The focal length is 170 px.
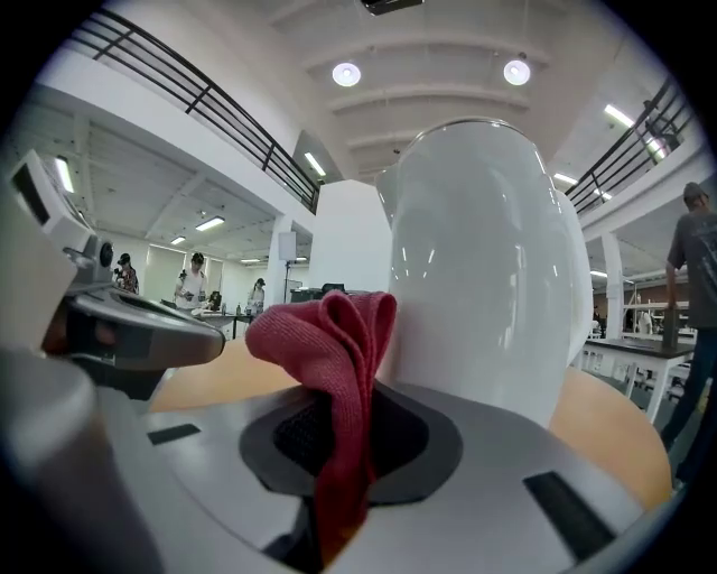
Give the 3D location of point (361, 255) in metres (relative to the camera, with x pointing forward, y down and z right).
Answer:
(3.292, -0.787, 0.150)

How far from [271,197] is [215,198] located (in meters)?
1.259

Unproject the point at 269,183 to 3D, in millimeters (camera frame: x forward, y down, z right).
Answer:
(2348, -1847, -1390)

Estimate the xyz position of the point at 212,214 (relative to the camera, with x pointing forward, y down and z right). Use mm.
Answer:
(2985, -1823, -3199)

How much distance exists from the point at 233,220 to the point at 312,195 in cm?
198.0

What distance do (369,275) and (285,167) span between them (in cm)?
283.1

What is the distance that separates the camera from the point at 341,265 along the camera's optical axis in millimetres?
3395

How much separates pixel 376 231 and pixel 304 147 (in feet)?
12.235

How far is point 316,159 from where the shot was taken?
4507 millimetres

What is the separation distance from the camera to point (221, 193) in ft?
7.623

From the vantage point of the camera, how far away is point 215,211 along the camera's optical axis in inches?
113.44

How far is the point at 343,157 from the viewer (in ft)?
15.740

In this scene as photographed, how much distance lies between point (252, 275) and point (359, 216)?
196.56 inches

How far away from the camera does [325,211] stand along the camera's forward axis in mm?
3616

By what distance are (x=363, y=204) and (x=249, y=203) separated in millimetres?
2281

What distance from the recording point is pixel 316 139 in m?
3.587

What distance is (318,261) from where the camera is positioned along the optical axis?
356.2 cm

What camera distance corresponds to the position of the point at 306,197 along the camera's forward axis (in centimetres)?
369.2
